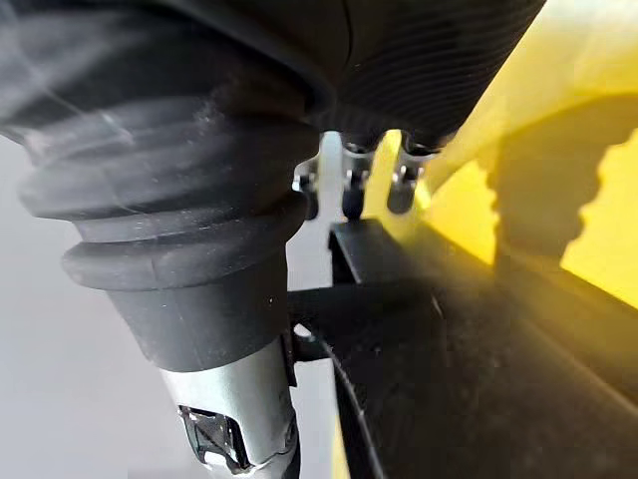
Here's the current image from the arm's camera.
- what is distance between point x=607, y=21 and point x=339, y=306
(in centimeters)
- 17.3cm.
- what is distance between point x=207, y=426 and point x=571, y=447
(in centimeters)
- 9.0cm.
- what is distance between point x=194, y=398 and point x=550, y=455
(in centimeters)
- 8.5cm.
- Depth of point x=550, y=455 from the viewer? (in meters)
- 0.069m.
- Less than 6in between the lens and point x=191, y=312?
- Yes.
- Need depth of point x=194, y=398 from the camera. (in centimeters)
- 7.6cm.
